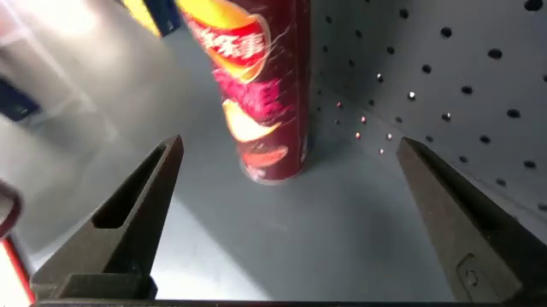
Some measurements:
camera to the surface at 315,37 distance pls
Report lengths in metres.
0.213 m

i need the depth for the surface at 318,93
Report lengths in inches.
10.3 in

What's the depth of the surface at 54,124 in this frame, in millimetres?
329 mm

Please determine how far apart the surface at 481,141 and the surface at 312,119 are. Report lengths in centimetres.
15.5 cm

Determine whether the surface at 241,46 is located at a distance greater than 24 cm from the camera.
no

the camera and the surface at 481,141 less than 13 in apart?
yes

